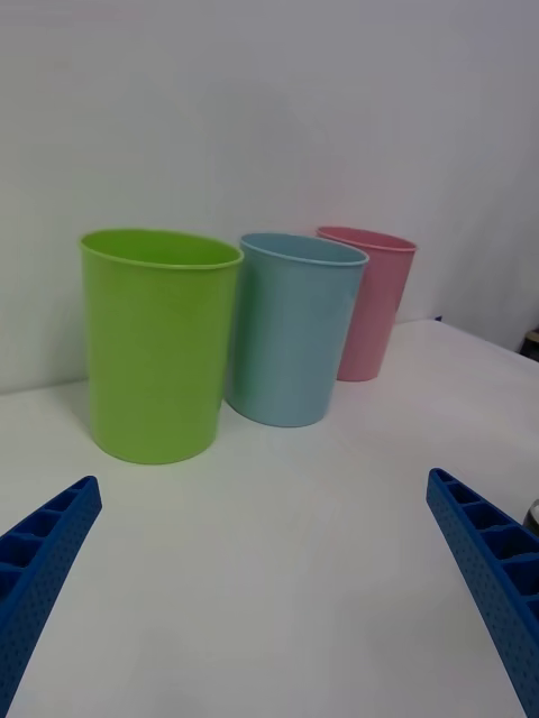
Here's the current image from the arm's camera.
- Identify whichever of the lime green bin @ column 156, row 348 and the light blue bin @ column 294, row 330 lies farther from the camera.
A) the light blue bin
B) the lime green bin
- A
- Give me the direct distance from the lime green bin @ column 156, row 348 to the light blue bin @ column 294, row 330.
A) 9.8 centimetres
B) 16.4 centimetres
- B
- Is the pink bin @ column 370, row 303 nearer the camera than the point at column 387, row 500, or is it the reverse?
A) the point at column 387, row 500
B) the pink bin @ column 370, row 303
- A
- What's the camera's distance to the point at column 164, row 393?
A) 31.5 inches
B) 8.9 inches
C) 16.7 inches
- C
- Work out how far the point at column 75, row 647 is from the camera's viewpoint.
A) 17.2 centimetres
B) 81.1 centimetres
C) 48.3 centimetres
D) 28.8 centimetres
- D
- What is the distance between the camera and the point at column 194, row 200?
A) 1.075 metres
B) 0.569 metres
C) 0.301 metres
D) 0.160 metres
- B
